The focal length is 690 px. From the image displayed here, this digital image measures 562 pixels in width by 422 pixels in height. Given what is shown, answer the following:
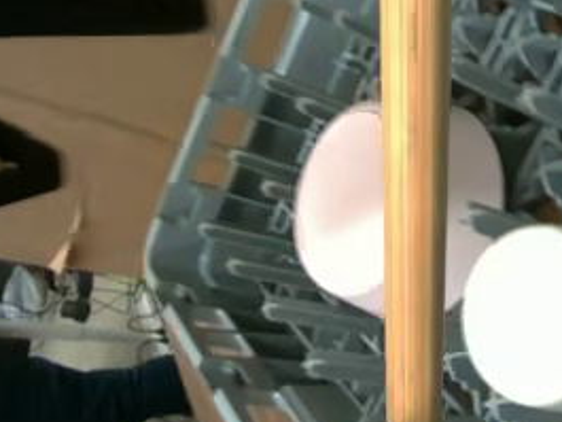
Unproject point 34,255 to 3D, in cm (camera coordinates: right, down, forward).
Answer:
(-21.5, 4.1, 66.8)

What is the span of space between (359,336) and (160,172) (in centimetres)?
31.0

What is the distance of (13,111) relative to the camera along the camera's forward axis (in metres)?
0.616

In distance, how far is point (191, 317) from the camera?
471mm

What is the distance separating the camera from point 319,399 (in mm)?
406

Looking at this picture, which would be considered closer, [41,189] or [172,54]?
[41,189]

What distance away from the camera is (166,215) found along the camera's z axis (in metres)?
0.536

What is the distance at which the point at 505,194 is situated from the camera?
34.8 cm

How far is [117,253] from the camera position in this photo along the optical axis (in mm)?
682

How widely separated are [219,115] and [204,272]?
116 millimetres

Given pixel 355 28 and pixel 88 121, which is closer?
pixel 355 28

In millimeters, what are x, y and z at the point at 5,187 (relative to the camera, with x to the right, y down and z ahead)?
(-85, -7, 237)

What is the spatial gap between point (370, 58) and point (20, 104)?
0.304 metres

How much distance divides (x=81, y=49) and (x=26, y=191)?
0.391m

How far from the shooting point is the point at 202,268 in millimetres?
528

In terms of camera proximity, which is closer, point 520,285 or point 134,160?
point 520,285

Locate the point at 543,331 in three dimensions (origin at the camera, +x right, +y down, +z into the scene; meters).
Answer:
(0.079, 0.036, 0.196)

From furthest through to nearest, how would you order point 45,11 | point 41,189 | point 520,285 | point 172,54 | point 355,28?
point 172,54 > point 355,28 > point 41,189 > point 520,285 > point 45,11

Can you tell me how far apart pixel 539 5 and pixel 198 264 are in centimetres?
30.6

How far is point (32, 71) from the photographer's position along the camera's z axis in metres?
0.605

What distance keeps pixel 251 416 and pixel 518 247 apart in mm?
210

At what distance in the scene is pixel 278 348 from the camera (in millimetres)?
471

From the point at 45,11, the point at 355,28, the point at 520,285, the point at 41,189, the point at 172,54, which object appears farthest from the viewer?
the point at 172,54
